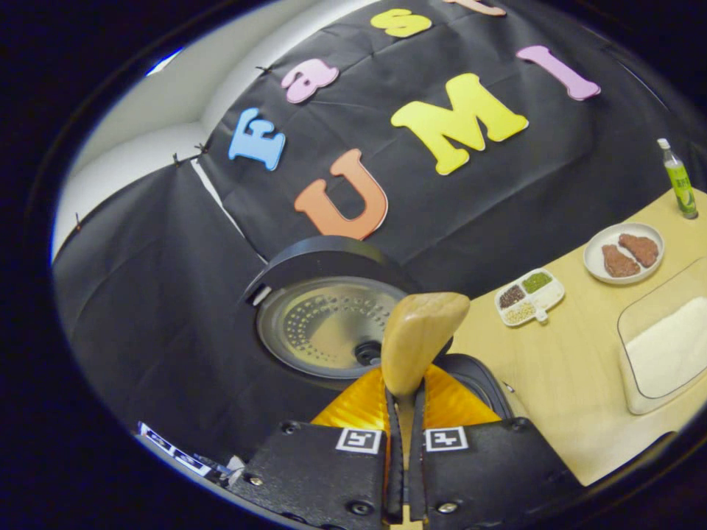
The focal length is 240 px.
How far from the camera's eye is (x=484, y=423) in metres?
0.057

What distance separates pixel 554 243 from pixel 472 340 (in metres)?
0.462

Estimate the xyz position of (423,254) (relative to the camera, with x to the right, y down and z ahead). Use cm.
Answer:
(21.9, -3.9, 71.9)

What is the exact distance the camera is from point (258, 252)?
3.078 ft

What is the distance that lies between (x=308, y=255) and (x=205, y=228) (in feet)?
3.027

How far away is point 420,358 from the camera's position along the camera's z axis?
0.314ft

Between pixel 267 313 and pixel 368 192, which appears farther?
pixel 368 192

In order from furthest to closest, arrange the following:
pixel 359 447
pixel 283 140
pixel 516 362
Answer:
pixel 283 140
pixel 516 362
pixel 359 447

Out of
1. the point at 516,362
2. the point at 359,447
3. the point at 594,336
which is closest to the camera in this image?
the point at 359,447

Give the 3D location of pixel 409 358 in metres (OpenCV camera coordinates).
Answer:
(0.024, 0.047, 0.096)

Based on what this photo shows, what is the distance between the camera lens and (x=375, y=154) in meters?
0.678

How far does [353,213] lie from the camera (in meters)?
0.763

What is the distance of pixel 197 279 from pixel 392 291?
0.874 metres

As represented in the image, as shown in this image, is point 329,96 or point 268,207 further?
point 268,207

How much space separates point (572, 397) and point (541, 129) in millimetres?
779

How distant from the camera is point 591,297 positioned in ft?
0.921

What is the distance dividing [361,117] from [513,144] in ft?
1.615

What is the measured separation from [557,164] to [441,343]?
0.762 meters

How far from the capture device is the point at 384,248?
758 mm

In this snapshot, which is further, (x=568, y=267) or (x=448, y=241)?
(x=448, y=241)

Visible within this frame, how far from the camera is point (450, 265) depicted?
700mm

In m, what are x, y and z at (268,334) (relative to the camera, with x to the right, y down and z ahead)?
(-0.094, 0.082, 0.233)

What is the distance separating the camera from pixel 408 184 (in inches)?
26.46
